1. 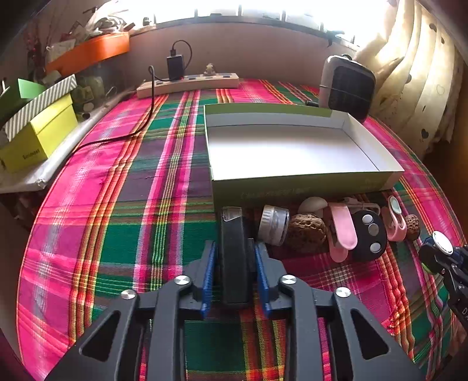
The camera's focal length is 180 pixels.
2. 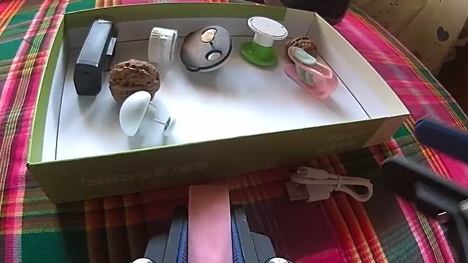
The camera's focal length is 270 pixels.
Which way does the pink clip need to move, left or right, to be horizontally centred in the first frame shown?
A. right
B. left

B. left

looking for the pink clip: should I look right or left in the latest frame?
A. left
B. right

B. right

